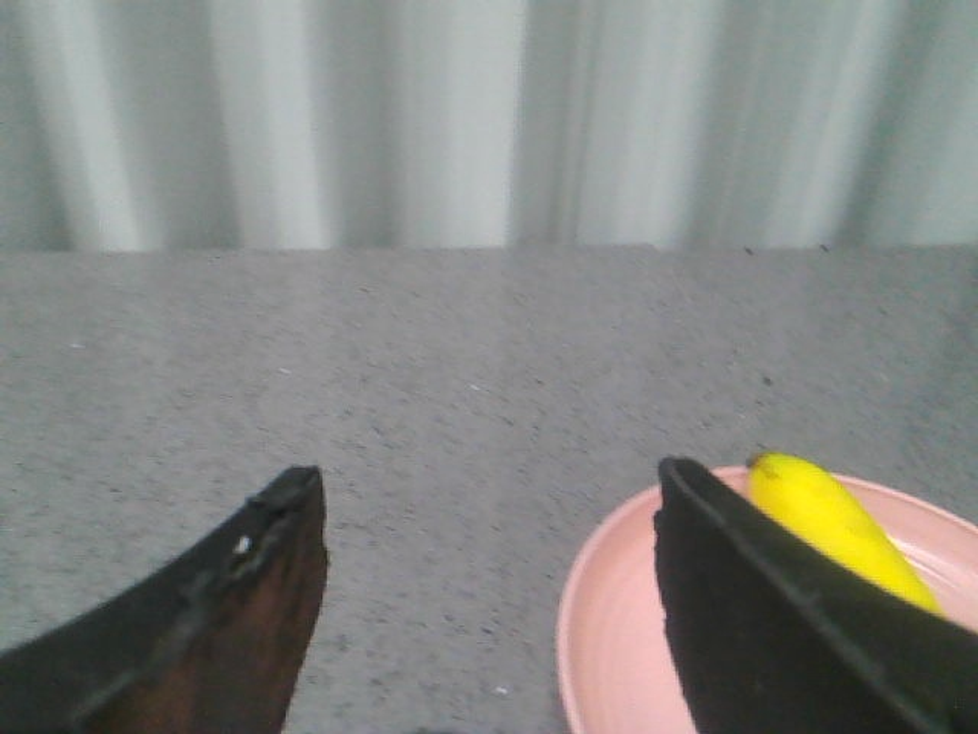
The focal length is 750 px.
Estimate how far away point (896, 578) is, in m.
0.266
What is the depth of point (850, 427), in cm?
42.1
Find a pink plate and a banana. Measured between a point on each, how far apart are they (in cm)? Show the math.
Pink plate: at (619, 687), depth ≈ 27.5 cm
Banana: at (792, 490), depth ≈ 30.6 cm
Difference in the image plane ≈ 9.9 cm
Depth difference = 30.6 - 27.5 = 3.1 cm
Total distance = √(difference in the image plane² + depth difference²) = √(9.9² + 3.1²) = 10.4 cm
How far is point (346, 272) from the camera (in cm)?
57.0
